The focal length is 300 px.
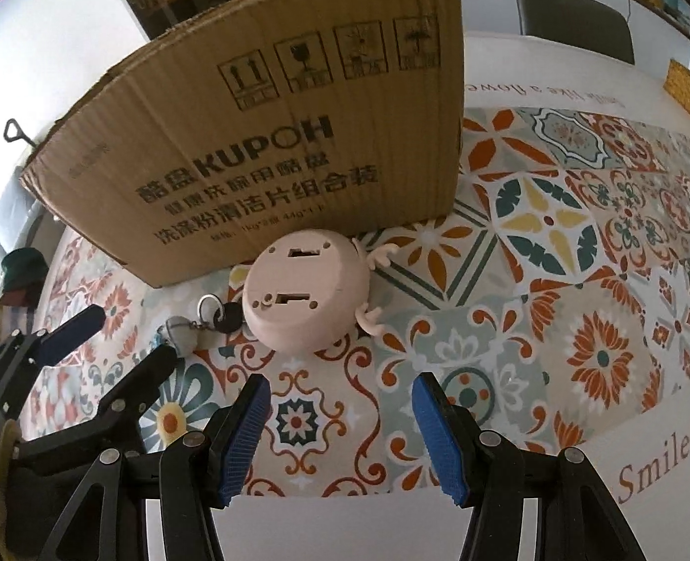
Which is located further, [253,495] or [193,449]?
[253,495]

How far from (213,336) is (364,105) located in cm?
16.3

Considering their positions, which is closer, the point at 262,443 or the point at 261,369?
the point at 262,443

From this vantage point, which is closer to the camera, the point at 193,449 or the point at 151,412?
the point at 193,449

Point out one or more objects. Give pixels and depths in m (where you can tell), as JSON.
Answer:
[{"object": "dark chair", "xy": [573, 17]}, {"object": "patterned cloth", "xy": [583, 308], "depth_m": 0.144}, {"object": "cardboard box", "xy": [263, 145], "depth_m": 0.123}, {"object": "keychain", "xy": [183, 333], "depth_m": 0.169}]

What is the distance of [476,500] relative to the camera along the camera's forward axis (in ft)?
0.19

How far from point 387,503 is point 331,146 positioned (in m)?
0.17

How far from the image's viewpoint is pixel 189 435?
0.07 meters

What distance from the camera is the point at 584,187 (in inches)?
7.20

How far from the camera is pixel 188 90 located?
0.09m

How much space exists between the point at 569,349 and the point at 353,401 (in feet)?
0.42

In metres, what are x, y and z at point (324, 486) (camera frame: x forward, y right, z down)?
(0.131, -0.011, 0.106)

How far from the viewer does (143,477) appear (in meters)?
0.06

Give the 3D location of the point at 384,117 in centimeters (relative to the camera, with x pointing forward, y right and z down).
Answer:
(12.0, 1.7, -7.2)

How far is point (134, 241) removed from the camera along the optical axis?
16.0 cm

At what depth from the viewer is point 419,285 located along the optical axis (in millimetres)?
174

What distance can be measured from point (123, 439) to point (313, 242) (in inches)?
5.29

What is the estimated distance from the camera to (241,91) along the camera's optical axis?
0.10 meters
